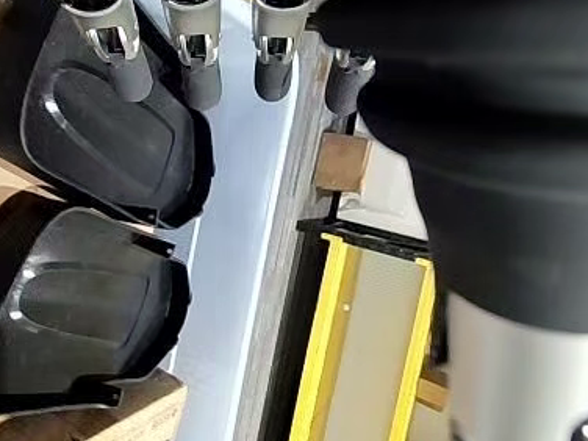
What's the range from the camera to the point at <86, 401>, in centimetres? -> 36
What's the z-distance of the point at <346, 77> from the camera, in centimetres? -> 16
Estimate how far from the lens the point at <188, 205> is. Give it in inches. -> 16
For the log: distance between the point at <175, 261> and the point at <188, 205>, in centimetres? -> 5
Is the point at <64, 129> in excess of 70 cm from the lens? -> nope
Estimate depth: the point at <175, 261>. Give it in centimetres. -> 43
